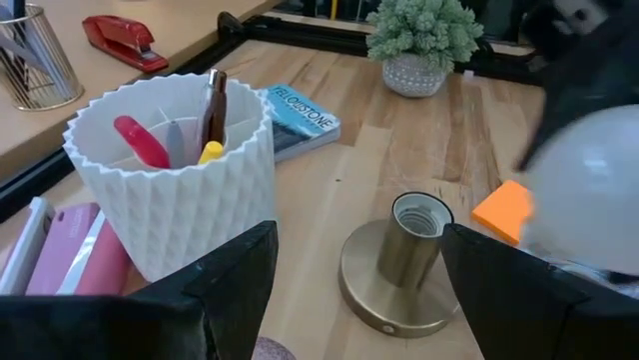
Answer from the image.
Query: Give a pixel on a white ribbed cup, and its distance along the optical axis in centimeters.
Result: column 171, row 190, 16.4 cm
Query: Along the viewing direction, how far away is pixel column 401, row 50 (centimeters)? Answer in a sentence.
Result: The estimated depth of pixel column 401, row 50 from the camera is 42.3 cm.
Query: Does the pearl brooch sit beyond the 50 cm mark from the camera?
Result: I can't spot any pearl brooch.
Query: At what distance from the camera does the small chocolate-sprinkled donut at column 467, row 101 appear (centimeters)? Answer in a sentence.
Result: This image doesn't seem to have a small chocolate-sprinkled donut in it.
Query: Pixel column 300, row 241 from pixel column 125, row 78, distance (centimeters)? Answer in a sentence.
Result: The real-world distance between pixel column 300, row 241 and pixel column 125, row 78 is approximately 39.5 cm.
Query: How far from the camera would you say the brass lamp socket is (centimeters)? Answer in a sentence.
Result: The scene depth at the brass lamp socket is 22.1 cm.
